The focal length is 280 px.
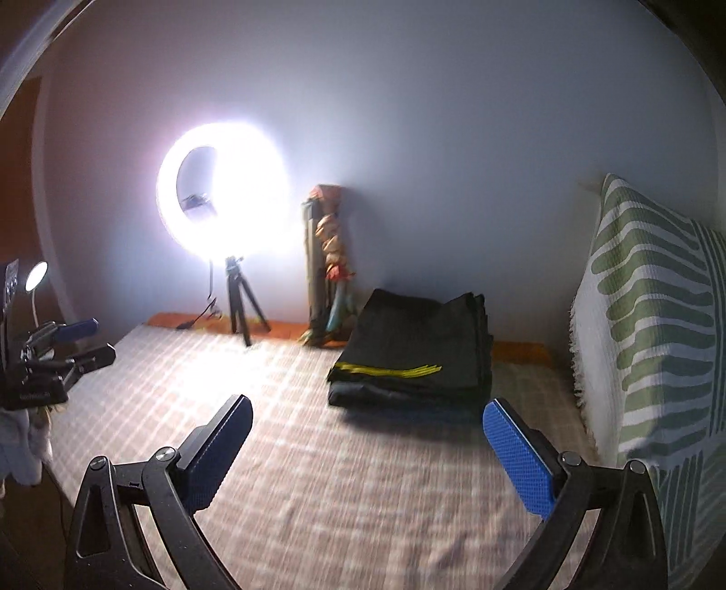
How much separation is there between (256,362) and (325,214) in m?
0.311

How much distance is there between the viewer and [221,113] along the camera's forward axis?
1.339ft

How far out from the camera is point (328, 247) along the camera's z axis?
1.598 feet

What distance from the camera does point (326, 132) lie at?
1.387 ft

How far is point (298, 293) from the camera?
24.28 inches

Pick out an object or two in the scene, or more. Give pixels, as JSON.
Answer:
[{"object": "green-striped white pillow", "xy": [654, 300]}]

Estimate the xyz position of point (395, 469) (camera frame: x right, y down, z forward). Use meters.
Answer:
(0.040, 0.211, 0.328)

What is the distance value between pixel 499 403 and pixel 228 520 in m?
0.335

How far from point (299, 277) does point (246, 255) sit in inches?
5.02

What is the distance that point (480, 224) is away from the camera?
0.488m

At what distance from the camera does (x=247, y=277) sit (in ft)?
1.971

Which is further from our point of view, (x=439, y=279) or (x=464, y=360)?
(x=439, y=279)

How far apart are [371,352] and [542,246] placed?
414 mm

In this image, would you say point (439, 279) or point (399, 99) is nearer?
point (399, 99)

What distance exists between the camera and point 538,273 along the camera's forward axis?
51.7 cm

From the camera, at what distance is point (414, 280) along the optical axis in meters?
0.577

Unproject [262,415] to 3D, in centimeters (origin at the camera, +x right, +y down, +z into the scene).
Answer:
(-16.5, 16.7, 40.6)
